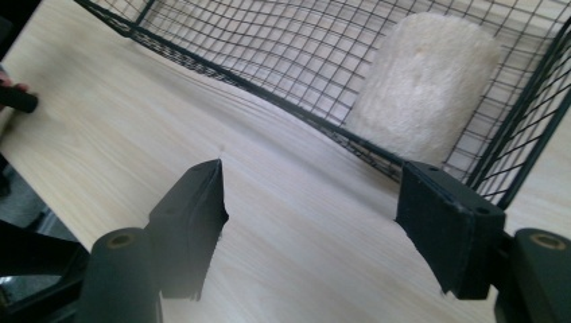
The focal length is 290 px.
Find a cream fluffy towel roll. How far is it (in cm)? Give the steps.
Pixel: (435, 63)
Edge pixels: (376, 61), (475, 108)
Size in pixels = √((475 − 376)² + (108 − 61)²) = 110 px
Physical size ≈ 5.8 cm
Depth = focal length × physical size ÷ size in pixels = 290 × 5.8 ÷ 110 = 15.3 cm
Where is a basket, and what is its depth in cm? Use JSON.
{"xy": [290, 50], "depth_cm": 25.5}
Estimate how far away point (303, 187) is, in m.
0.22
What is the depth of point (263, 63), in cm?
26.2
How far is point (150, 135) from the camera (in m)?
0.29
